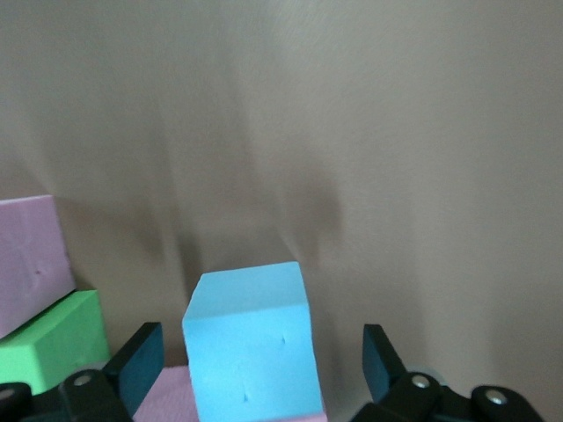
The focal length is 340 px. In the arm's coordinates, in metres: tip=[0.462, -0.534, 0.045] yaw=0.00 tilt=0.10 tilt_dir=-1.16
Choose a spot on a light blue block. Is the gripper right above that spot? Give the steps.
Light blue block: pixel (250, 347)
Where the gripper would land: (262, 343)
Error right in the picture: about -0.005 m
Error up in the picture: about 0.007 m
Picture right, in the arm's axes = (cos(yaw), sin(yaw)) = (cos(0.00), sin(0.00)) = (1.000, 0.000)
Picture up, in the arm's axes = (-sin(yaw), cos(yaw)) = (0.000, 1.000)
Move = error right * picture right + error up * picture up = -0.005 * (1.000, 0.000) + 0.007 * (0.000, 1.000) = (-0.005, 0.007) m
Goal = tip + move = (0.462, -0.534) + (-0.005, 0.007) = (0.457, -0.527) m
Length of the move = sqrt((-0.005)^2 + 0.007^2) = 0.009 m
Lined up (within 0.02 m)? 0.009 < 0.02, so yes
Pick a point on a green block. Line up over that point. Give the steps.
Green block: pixel (53, 338)
Where the gripper would land: (262, 343)
Error right in the picture: about -0.104 m
Error up in the picture: about 0.002 m
Picture right, in the arm's axes = (cos(yaw), sin(yaw)) = (cos(0.00), sin(0.00)) = (1.000, 0.000)
Picture up, in the arm's axes = (-sin(yaw), cos(yaw)) = (0.000, 1.000)
Move = error right * picture right + error up * picture up = -0.104 * (1.000, 0.000) + 0.002 * (0.000, 1.000) = (-0.104, 0.002) m
Goal = tip + move = (0.462, -0.534) + (-0.104, 0.002) = (0.358, -0.532) m
Length of the move = sqrt((-0.104)^2 + 0.002^2) = 0.104 m
Already lined up (within 0.02 m)? 0.104 >= 0.02, so no
